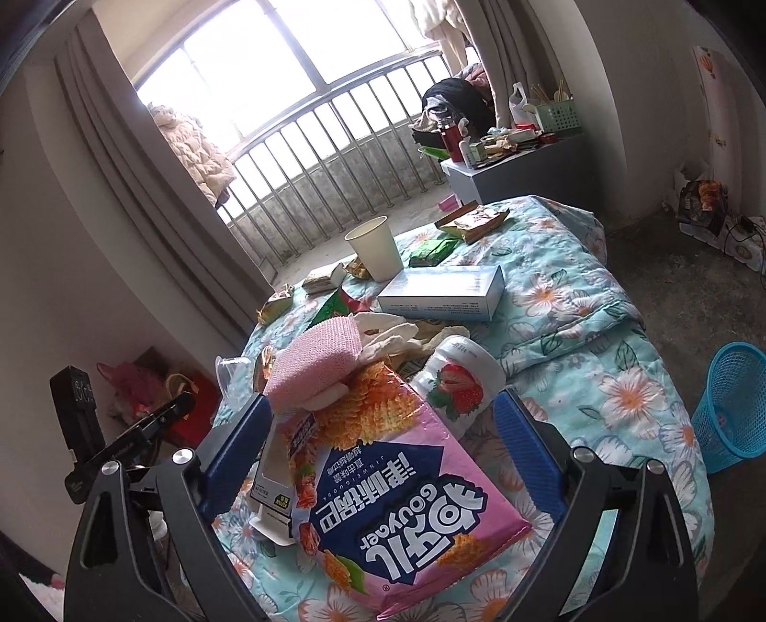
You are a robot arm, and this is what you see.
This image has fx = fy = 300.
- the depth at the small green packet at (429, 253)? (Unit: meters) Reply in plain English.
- Looking through the camera, the small green packet at (429, 253) is about 0.426 meters away.
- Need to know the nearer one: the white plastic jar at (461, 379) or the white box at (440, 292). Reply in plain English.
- Between the white plastic jar at (461, 379) and the white box at (440, 292), the one that comes first in depth is the white plastic jar.
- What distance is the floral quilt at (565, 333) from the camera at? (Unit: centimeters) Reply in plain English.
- The distance between the lens and the floral quilt at (565, 333) is 23.7 centimeters.
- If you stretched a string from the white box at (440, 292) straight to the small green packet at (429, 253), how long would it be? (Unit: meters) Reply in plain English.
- The 3D distance between the white box at (440, 292) and the small green packet at (429, 253) comes to 0.142 meters.
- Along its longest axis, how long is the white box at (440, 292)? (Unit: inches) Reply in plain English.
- At its longest, the white box at (440, 292) measures roughly 5.5 inches.
